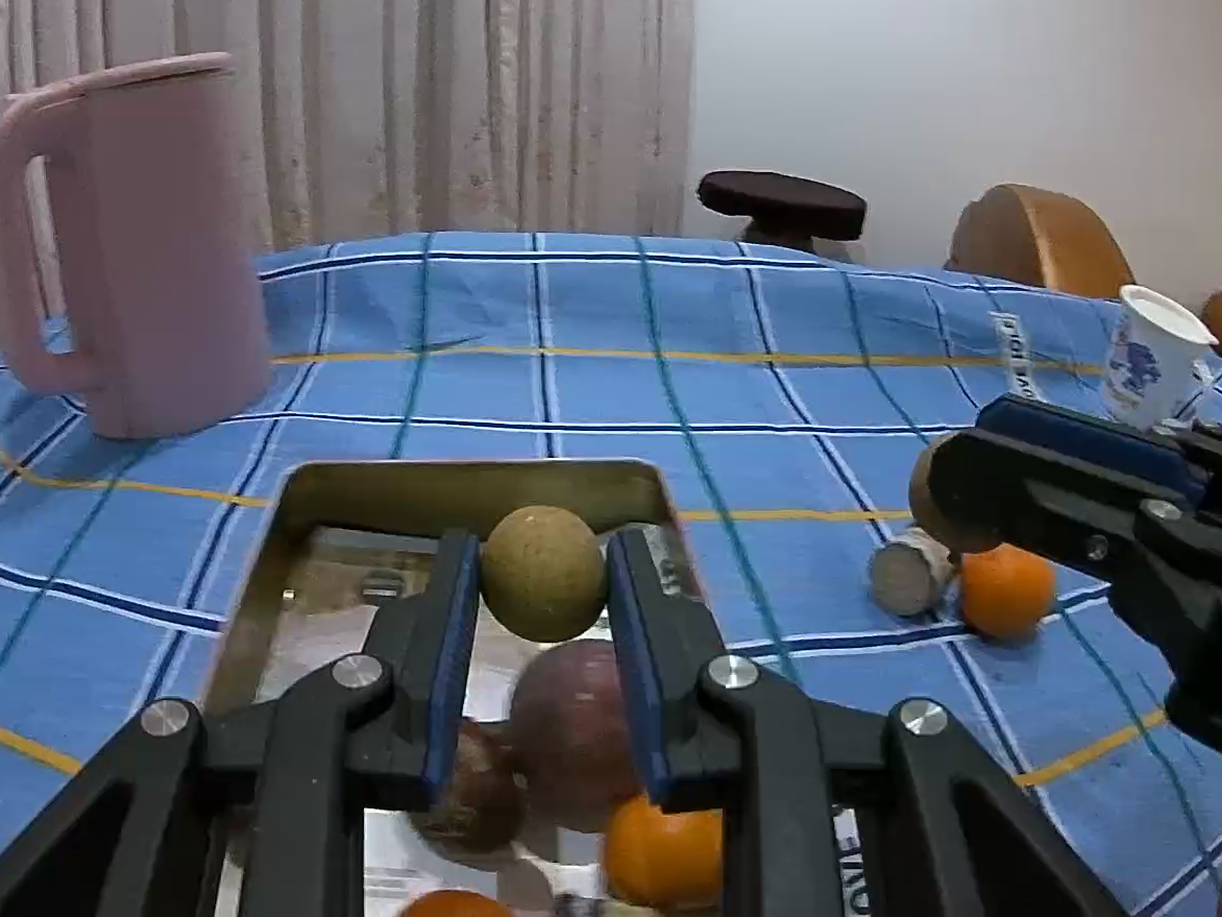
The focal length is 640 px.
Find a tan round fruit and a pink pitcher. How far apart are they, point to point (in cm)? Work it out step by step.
Tan round fruit: pixel (542, 573), depth ≈ 11.1 cm
Pink pitcher: pixel (145, 248), depth ≈ 29.5 cm
Difference across the image ≈ 23.8 cm
Depth difference = 29.5 - 11.1 = 18.4 cm
Total distance = sqrt(difference across the image^2 + depth difference^2) = sqrt(23.8^2 + 18.4^2) = 30.1 cm
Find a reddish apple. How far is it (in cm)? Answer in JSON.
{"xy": [573, 720], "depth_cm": 14.8}
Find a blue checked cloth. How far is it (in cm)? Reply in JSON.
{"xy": [736, 332], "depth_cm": 42.9}
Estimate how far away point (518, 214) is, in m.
1.66
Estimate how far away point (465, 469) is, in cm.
24.9
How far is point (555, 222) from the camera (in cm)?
187.1
